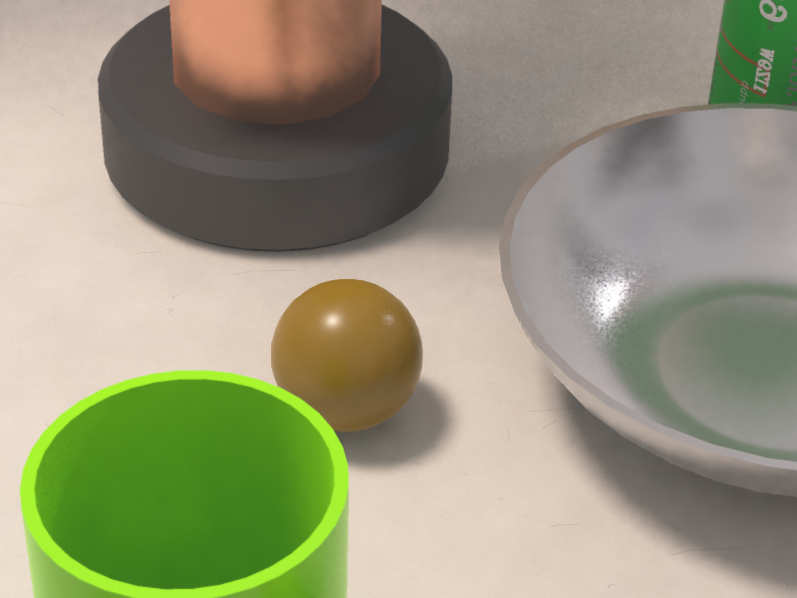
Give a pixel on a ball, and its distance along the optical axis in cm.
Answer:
(348, 353), 50.8 cm

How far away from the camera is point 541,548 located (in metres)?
0.50

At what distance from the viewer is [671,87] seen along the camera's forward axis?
2.237 ft

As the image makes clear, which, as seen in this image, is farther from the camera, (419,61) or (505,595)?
(419,61)

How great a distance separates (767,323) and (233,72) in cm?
18.1

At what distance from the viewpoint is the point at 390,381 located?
513 mm

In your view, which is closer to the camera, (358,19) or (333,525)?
(333,525)

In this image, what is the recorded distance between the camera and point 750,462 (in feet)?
1.54

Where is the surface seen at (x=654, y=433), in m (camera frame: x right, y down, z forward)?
(0.065, 0.034, 0.479)

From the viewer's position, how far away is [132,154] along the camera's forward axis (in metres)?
0.59

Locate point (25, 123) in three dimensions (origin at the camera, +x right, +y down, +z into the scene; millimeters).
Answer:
(-129, -61, 653)

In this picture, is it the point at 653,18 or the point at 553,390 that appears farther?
the point at 653,18

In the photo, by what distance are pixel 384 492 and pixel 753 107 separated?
18.0 cm

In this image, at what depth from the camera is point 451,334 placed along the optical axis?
0.57 metres

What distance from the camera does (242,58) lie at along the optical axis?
0.58 meters

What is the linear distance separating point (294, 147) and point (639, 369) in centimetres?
12.7

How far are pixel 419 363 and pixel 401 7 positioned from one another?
0.776 feet

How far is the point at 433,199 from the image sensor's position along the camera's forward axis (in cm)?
62.4
